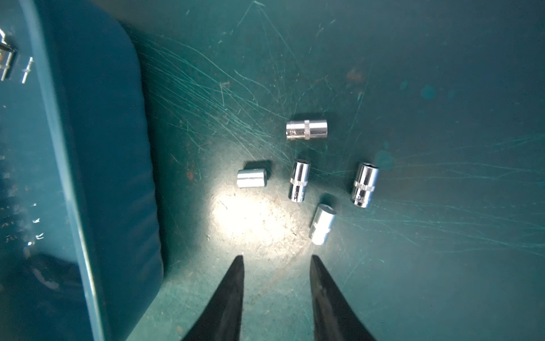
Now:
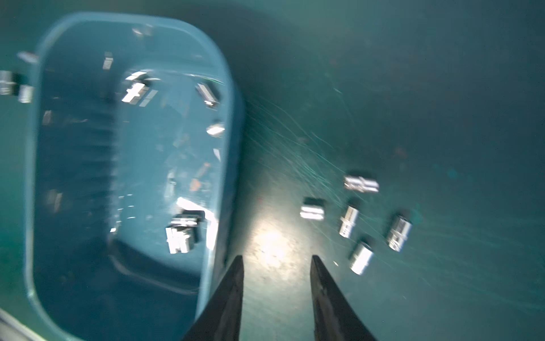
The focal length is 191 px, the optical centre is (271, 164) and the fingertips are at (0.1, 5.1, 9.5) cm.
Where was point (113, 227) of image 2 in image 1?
[31, 240]
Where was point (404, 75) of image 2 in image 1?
out of view
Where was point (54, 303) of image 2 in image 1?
out of view
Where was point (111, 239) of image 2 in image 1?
[30, 252]
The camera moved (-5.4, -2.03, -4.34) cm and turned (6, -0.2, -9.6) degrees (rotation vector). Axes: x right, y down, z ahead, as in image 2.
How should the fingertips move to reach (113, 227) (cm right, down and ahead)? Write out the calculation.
Same point in image 1: (31, 240)
Lens distortion: small
Without the rotation = (31, 240) rotated by (-6, 0.2, 9.6) degrees = (13, 220)
Parallax in x = 13 - 113 = -100 px
Pixels from centre = 13 - 271 = -258 px
Depth = (focal length × move right - pixels from centre × move ahead) / parallax = (191 × (-5.4) - (-258) × (-4.34)) / (-100) = (-1031.4 - 1119.72) / (-100) = -2151.12 / (-100) = 21.5 cm
Right of the camera ≈ -17.8 cm
Down from the camera ≈ 6.6 cm
From the fingertips = (right, down, depth) - fingertips = (-17.8, 6.6, 21.5) - (0.1, 5.1, 9.5) = (-17.9, 1.5, 12.0) cm
Between the fingers? no
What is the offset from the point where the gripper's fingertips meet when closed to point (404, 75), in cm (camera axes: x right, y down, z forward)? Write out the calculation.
Same point in image 1: out of view, so can't triangulate
Estimated depth ≈ 16.6 cm
Right of the camera ≈ 11.6 cm
Down from the camera ≈ -7.2 cm
From the fingertips = (right, down, depth) - fingertips = (11.6, -7.2, 16.6) - (0.1, 5.1, 9.5) = (11.5, -12.3, 7.1) cm
Between the fingers? no
